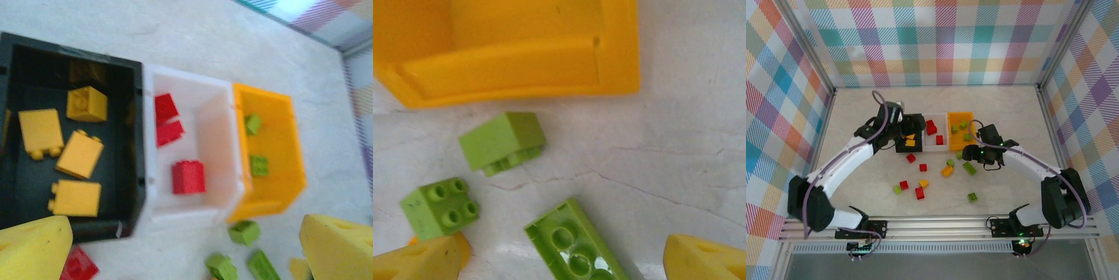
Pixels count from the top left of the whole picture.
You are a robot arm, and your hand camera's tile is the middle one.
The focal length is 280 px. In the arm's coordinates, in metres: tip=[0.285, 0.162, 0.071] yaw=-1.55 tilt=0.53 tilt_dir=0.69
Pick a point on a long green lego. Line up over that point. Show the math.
Long green lego: pixel (582, 258)
Spot straight below the gripper: (598, 204)
Gap right in the picture ~ -0.008 m
Gap up in the picture ~ -0.028 m
Picture right, in the arm's axes = (cos(yaw), sin(yaw)) = (cos(-1.55), sin(-1.55)) = (0.021, -1.000)
Picture up, in the arm's axes = (-sin(yaw), cos(yaw)) = (1.000, 0.021)
Move = gap right * picture right + gap up * picture up = -0.008 * (0.021, -1.000) + (-0.028) * (1.000, 0.021) = (-0.028, 0.007) m
Target = tip + move = (0.285, 0.162) + (-0.028, 0.007) = (0.257, 0.169) m
Distance to move = sqrt((-0.028)**2 + 0.007**2) = 0.029 m
Already lined up (within 0.02 m)? 0.029 >= 0.02, so no
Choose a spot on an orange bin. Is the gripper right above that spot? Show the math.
Orange bin: pixel (524, 66)
Spot straight below the gripper: (598, 204)
Gap right in the picture ~ -0.022 m
Gap up in the picture ~ 0.065 m
Picture right, in the arm's axes = (cos(yaw), sin(yaw)) = (cos(-1.55), sin(-1.55)) = (0.021, -1.000)
Picture up, in the arm's axes = (-sin(yaw), cos(yaw)) = (1.000, 0.021)
Move = gap right * picture right + gap up * picture up = -0.022 * (0.021, -1.000) + 0.065 * (1.000, 0.021) = (0.065, 0.023) m
Target = tip + move = (0.285, 0.162) + (0.065, 0.023) = (0.350, 0.185) m
Distance to move = sqrt(0.065**2 + 0.023**2) = 0.069 m
Lined up (within 0.02 m)? 0.069 >= 0.02, so no
